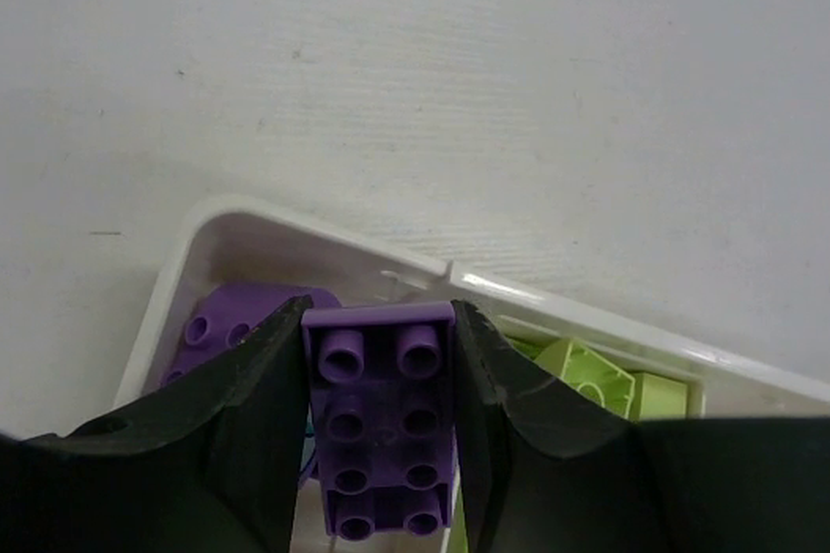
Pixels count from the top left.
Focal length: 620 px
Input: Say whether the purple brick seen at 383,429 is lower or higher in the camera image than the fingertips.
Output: lower
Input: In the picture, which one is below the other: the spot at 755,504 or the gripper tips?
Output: the spot at 755,504
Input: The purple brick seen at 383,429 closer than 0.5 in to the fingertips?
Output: nope
